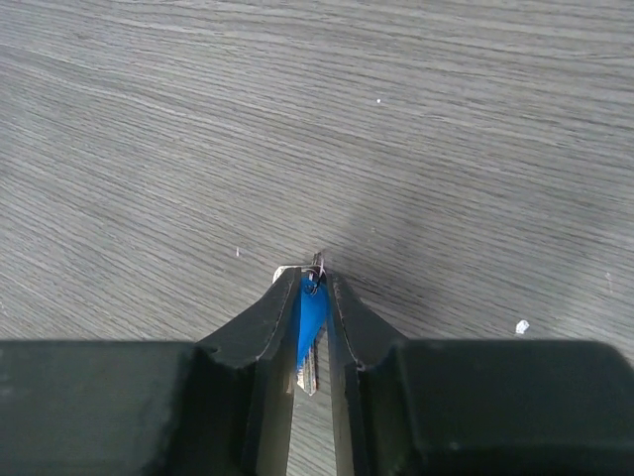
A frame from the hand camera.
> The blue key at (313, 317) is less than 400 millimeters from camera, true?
Yes.
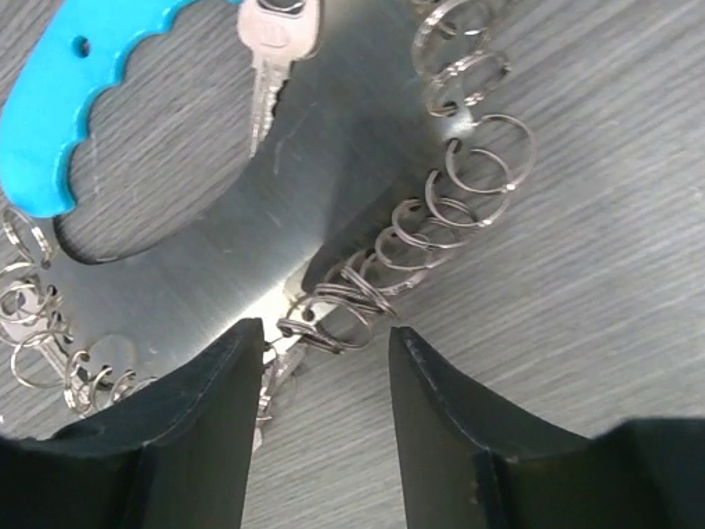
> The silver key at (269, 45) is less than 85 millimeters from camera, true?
No.
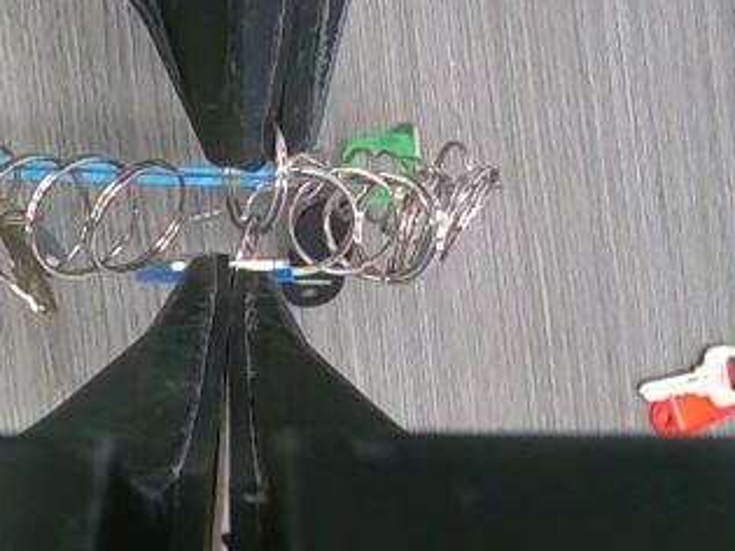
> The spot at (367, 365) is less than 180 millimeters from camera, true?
No.
